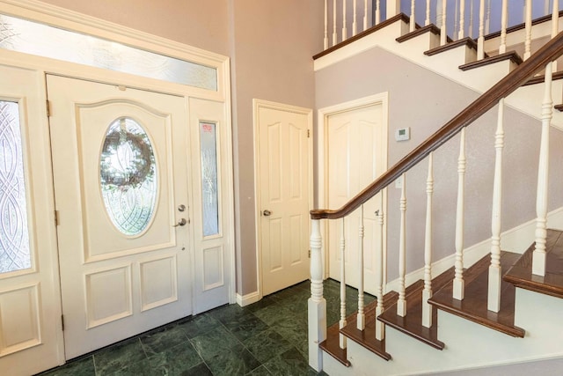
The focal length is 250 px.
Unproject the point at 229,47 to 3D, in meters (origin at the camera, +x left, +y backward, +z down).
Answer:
(0.50, -2.42, -1.33)

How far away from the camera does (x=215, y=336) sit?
2.05 meters

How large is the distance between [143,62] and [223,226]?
154cm

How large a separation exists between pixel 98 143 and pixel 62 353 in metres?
1.48

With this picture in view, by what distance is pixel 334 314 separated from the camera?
2.33 m

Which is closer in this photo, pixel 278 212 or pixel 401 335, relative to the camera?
pixel 401 335

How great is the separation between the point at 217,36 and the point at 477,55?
216 cm

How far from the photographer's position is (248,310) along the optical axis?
2.43 metres

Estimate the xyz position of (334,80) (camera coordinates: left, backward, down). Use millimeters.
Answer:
(-579, -2775, -1169)

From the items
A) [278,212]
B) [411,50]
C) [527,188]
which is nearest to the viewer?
[527,188]

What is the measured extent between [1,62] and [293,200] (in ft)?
7.95

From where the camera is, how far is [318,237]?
1629 millimetres

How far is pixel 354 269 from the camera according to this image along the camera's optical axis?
9.25 ft

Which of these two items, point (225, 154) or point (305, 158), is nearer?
point (225, 154)

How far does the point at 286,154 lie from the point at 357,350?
1.88 m

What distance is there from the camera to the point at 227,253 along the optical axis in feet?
8.28

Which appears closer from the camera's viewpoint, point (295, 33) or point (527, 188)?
point (527, 188)

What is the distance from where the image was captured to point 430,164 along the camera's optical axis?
119cm

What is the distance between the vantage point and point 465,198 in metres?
1.99

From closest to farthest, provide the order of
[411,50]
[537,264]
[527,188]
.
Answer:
1. [537,264]
2. [527,188]
3. [411,50]

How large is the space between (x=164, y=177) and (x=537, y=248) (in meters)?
2.28

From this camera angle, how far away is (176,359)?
1.81m

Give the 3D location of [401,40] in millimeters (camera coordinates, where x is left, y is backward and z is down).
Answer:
(-1025, -2176, -1261)
